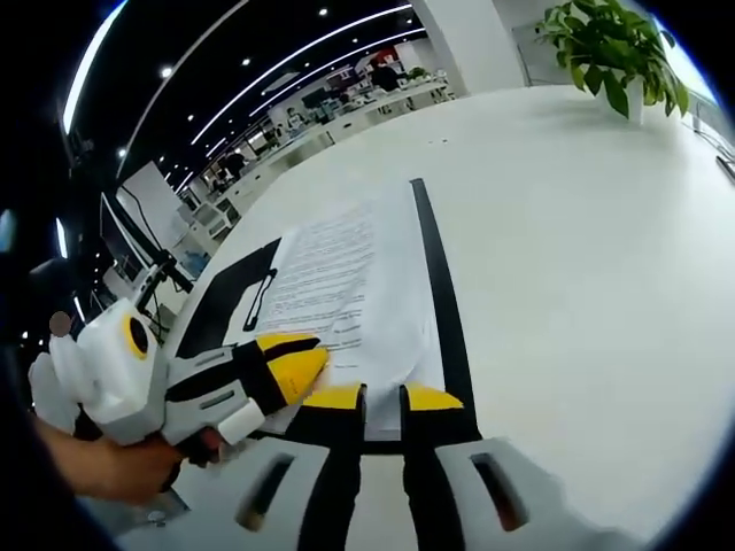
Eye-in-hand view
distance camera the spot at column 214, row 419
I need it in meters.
approximately 0.096 m
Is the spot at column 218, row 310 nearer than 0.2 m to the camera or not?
no
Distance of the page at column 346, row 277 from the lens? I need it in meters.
approximately 0.224 m
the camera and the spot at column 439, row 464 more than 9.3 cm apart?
no
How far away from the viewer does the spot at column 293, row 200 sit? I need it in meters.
approximately 0.547 m
